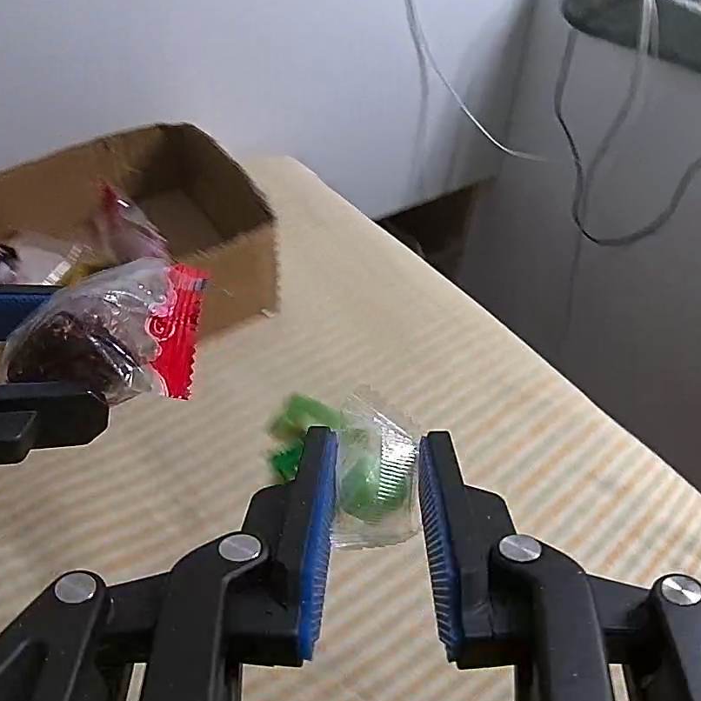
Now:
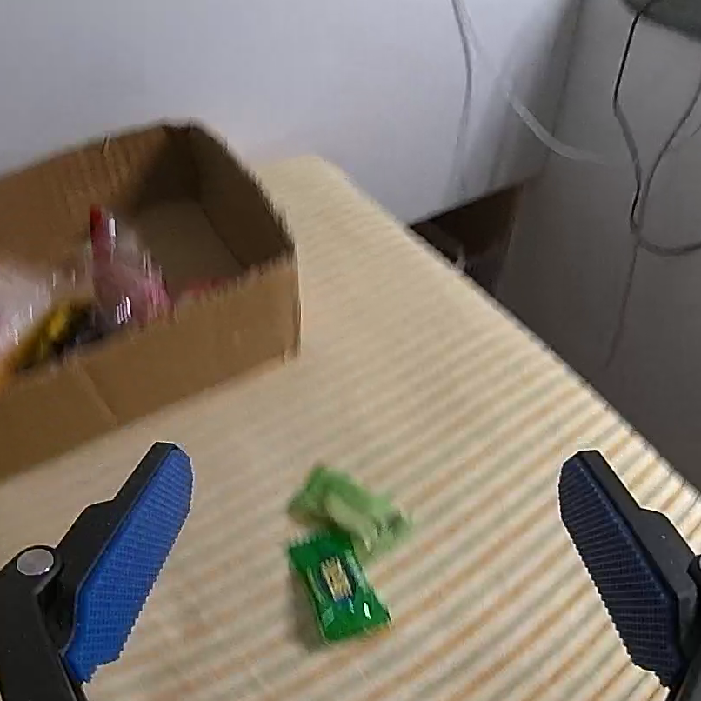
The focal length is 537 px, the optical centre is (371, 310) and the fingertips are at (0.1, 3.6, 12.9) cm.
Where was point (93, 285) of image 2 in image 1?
[110, 248]
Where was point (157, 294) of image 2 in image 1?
[162, 254]
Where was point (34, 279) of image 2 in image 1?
[54, 248]
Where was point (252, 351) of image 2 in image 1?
[238, 307]
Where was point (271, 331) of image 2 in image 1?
[255, 289]
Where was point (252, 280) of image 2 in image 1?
[241, 241]
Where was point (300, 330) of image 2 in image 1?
[279, 289]
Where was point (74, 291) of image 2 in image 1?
[92, 254]
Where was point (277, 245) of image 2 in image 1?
[261, 216]
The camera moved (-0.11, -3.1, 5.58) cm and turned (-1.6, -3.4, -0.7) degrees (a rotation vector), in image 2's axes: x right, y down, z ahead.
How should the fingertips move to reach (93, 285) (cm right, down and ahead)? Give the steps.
Same point in image 1: (110, 248)
Lens distortion: noticeable, but triangulation still works here
With the camera's turn undone = (110, 248) rotated by (1.6, 3.4, 0.7) degrees = (148, 232)
Parallax in x = 148 - 93 = 55 px
Pixels from centre = 148 - 371 = -223 px
Depth = (focal length × move right - pixels from centre × move ahead) / parallax = (537 × (-0.11) - (-223) × 5.58) / 55 = (-59.07 - (-1244.34)) / 55 = 1185.27 / 55 = 21.6 cm
Right of the camera ≈ -12.4 cm
Down from the camera ≈ -1.1 cm
From the fingertips = (right, down, depth) - fingertips = (-12.4, -1.1, 21.6) - (0.1, 3.6, 12.9) = (-12.5, -4.7, 8.7) cm
Is that point where the fingertips would close? no
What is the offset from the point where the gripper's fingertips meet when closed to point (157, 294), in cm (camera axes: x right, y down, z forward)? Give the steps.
Same point in image 1: (162, 254)
Lens distortion: small
With the camera's turn undone = (162, 254) rotated by (1.6, 3.4, 0.7) degrees = (198, 238)
Parallax in y = 238 - 294 = -56 px
Pixels from centre = 238 - 310 = -72 px
Depth = (focal length × move down - pixels from centre × move ahead) / parallax = (537 × (-3.1) - (-72) × 5.58) / (-56) = (-1664.7 - (-401.76)) / (-56) = -1262.94 / (-56) = 22.6 cm
Right of the camera ≈ -9.5 cm
Down from the camera ≈ -0.7 cm
From the fingertips = (right, down, depth) - fingertips = (-9.5, -0.7, 22.6) - (0.1, 3.6, 12.9) = (-9.6, -4.3, 9.7) cm
Is that point where the fingertips would close? no
